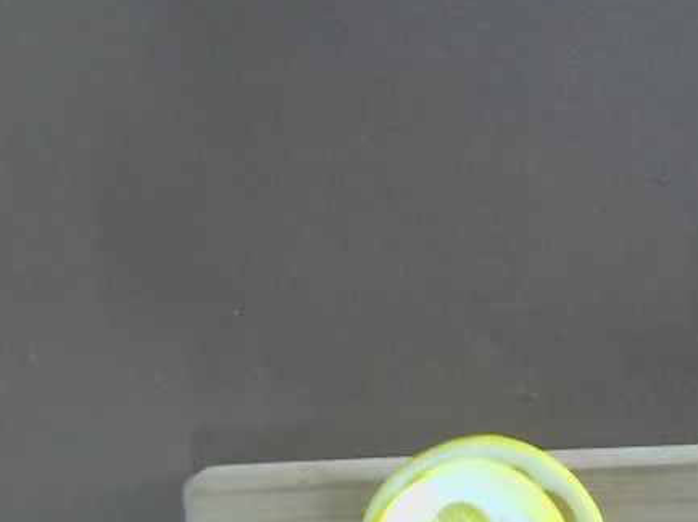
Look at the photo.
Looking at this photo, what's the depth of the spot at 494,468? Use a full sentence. The spot at 494,468 is at a depth of 13.7 centimeters.
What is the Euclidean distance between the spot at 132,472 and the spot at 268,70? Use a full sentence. The actual distance between the spot at 132,472 and the spot at 268,70 is close to 12.0 centimeters.
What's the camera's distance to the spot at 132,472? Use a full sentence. From the lens, the spot at 132,472 is about 21.5 centimeters away.
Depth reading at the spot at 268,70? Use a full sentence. The range from the camera to the spot at 268,70 is 21.3 centimeters.
